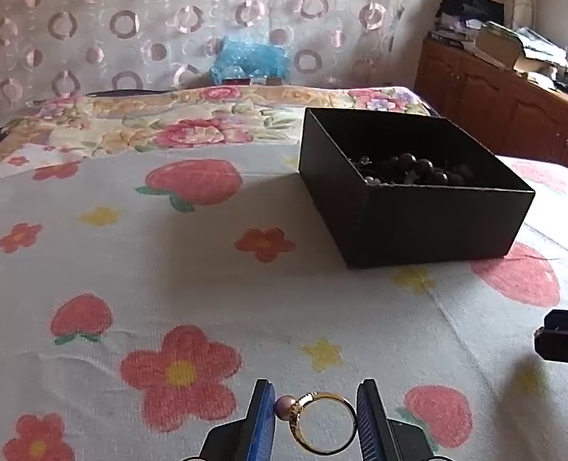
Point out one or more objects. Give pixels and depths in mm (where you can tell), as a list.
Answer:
- black open box [410,191]: 211 mm
- blue bag [248,61]: 1949 mm
- gold ring [323,423]

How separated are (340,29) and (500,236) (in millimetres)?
2047

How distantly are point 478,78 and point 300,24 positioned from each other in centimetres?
94.0

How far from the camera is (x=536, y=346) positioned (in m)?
0.18

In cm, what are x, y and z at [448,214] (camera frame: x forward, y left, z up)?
(22.6, -9.6, 1.1)

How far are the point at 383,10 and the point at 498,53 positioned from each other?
2.223ft

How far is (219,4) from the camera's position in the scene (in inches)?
71.06

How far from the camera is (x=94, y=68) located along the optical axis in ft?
5.89

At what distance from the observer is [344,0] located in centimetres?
188.5

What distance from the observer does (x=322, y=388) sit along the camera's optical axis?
0.555ft

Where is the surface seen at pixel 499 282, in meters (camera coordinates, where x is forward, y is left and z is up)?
(0.240, -0.142, -0.031)

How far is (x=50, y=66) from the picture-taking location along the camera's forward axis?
1.71 metres

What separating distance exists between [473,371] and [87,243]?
241mm

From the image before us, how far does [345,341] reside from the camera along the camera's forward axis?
0.631ft

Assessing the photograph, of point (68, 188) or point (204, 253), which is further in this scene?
point (68, 188)

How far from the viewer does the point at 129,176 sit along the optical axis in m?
0.32

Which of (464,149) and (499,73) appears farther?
(499,73)

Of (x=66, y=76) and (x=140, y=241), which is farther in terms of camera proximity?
(x=66, y=76)
